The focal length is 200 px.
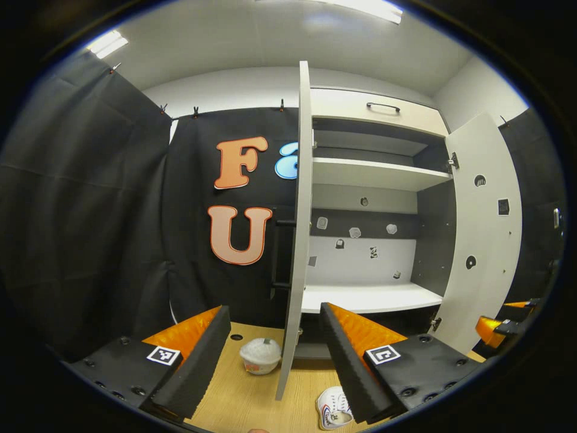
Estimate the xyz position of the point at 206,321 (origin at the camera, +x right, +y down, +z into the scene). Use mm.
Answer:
(-56, 83, 107)

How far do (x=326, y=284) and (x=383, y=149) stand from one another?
2.282 feet

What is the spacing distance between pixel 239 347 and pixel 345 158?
99.8cm

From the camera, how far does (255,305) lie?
2.804ft

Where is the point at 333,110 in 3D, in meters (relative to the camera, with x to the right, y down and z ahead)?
(0.151, -0.387, 0.523)

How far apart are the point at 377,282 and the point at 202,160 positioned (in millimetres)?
1102

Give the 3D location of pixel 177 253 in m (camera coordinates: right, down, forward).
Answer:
(-0.586, 0.222, 0.877)

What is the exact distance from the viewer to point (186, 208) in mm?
916

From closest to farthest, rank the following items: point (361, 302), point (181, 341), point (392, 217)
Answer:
point (181, 341)
point (361, 302)
point (392, 217)

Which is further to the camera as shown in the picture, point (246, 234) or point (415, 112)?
point (246, 234)

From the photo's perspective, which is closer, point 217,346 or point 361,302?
point 217,346

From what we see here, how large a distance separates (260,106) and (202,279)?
4.081ft

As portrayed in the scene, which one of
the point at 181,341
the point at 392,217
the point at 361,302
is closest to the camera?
the point at 181,341

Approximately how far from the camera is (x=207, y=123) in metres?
0.986

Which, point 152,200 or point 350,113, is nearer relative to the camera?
point 350,113

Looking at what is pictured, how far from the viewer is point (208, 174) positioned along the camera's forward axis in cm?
93.2

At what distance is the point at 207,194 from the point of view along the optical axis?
0.921 m

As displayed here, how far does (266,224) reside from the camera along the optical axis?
0.892 meters

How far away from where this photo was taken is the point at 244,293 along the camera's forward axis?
86.1 centimetres

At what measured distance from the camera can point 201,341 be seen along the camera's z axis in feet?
0.257

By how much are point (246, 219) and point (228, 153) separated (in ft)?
1.368

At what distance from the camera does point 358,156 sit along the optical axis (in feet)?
2.465

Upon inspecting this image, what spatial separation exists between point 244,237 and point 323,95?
0.758 m
